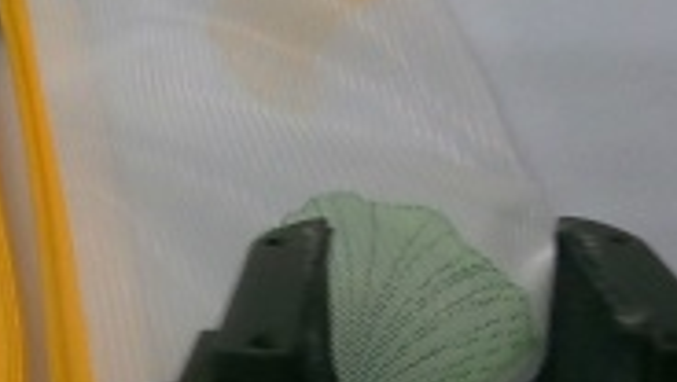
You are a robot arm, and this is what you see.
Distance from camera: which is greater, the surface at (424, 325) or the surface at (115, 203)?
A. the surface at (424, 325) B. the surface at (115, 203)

B

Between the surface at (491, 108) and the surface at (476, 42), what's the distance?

1 inch.

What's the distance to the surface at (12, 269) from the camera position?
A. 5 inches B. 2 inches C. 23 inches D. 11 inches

A

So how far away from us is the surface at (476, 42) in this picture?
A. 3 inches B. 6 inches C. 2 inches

B

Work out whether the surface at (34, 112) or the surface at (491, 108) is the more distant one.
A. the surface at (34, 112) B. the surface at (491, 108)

A

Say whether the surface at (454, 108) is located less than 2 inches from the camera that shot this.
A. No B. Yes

A

